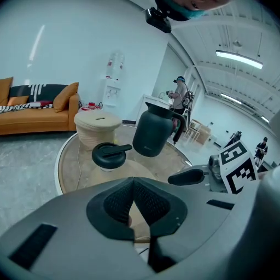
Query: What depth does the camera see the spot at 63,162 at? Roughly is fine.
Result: 0.2 m
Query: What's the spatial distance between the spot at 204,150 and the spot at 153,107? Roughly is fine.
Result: 3.1 m
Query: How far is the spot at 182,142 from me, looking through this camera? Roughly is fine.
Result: 2.3 m
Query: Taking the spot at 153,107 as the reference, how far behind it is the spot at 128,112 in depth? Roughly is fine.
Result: 1.6 m
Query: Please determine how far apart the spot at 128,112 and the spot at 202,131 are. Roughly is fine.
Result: 2.9 m
